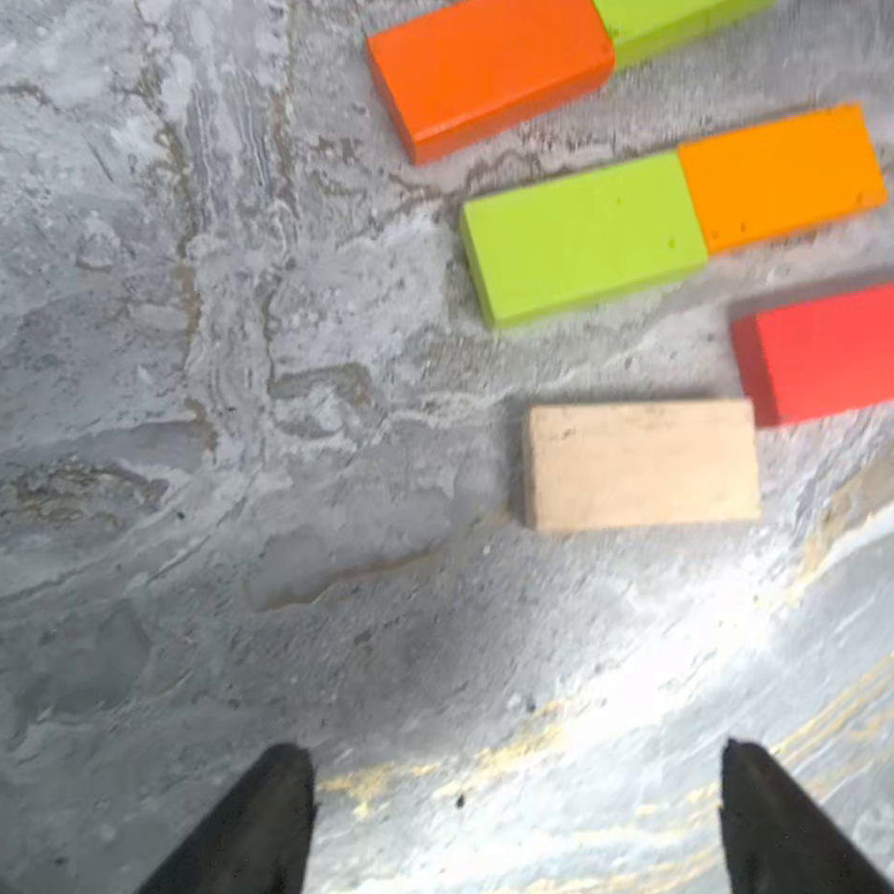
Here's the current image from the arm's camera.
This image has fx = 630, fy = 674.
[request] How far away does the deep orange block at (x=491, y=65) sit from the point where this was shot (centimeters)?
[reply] 16.6cm.
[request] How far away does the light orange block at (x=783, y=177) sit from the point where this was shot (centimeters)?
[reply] 17.3cm.
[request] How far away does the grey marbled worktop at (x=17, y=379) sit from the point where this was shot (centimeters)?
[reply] 15.3cm.
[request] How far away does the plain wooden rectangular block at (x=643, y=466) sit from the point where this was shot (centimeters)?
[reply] 16.1cm.
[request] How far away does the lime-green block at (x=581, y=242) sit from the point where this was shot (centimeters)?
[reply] 16.3cm.
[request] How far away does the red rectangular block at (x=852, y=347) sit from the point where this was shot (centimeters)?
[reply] 17.0cm.
